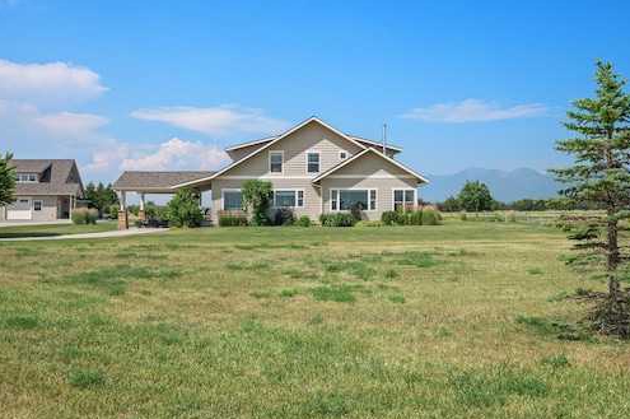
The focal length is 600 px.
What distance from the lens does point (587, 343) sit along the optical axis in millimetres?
8782

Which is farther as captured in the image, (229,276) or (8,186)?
(8,186)

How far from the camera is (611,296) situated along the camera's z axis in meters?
9.28

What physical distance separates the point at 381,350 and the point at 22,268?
12842 mm

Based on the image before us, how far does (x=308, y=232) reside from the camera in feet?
117

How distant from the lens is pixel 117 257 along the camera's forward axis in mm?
20247

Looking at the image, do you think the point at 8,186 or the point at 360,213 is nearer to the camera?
the point at 8,186

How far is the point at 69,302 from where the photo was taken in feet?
36.7

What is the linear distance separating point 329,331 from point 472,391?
10.2 feet

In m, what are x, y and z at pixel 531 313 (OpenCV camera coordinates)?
(3.87, 1.86, 10.89)

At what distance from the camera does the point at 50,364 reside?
7.06 m

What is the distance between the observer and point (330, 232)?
36.4 metres

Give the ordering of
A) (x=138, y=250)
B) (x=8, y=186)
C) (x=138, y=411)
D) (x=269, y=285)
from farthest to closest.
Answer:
(x=8, y=186)
(x=138, y=250)
(x=269, y=285)
(x=138, y=411)

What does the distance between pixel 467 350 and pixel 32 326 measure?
6381mm

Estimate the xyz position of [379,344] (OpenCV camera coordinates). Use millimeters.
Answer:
(885, 1842, 8296)

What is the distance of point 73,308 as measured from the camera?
34.8ft

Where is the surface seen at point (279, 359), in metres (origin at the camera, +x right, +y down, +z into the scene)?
(-0.44, 1.85, 7.45)

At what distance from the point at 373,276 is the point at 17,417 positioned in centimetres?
1097

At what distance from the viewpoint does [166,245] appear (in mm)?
26160

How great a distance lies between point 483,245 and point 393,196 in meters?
18.4

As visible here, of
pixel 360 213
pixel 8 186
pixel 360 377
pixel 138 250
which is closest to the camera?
pixel 360 377

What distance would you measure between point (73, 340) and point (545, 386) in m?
6.03

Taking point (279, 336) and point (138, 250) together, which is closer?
point (279, 336)
